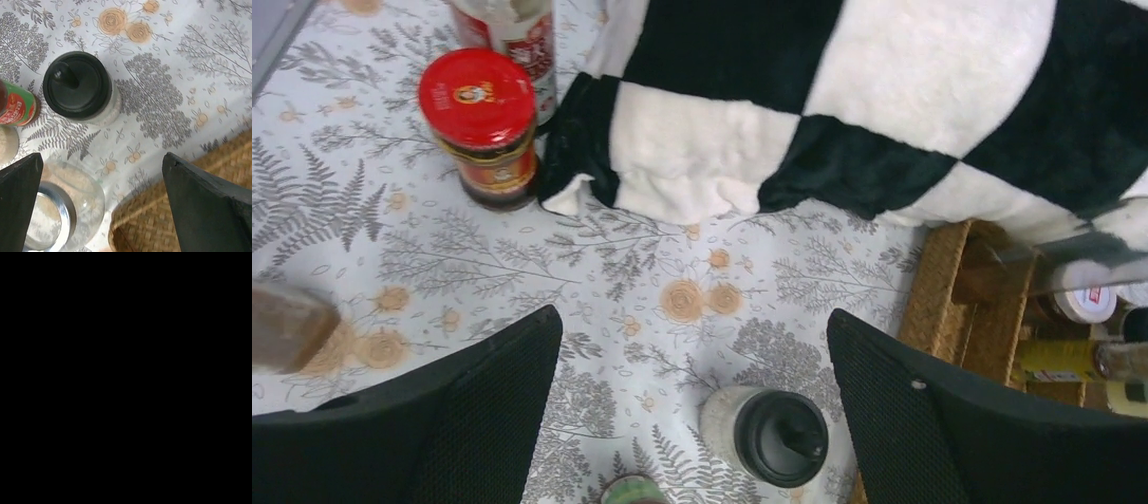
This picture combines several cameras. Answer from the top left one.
Relative to the TCP, is the black-capped jar at pixel (76, 87) off to the right? Yes or no?
no
After a 100 mm push forward along its pointing axis, is the end effector still shy of the black-capped jar at pixel (76, 87)? Yes or no?
no
